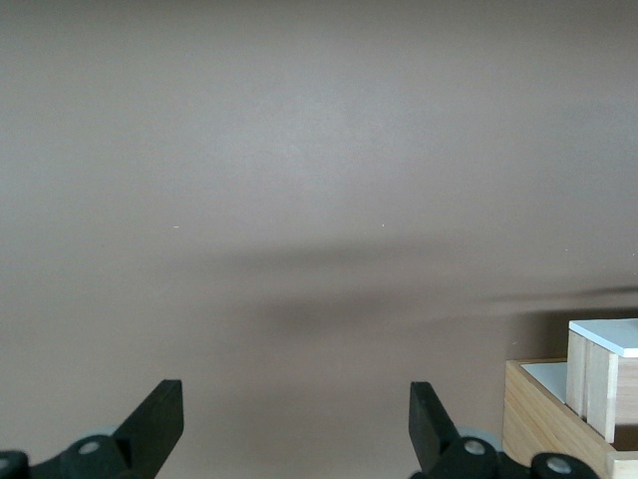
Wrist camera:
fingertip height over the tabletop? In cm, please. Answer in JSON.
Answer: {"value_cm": 36.4}
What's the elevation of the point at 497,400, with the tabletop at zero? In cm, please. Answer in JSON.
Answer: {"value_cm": 0.0}
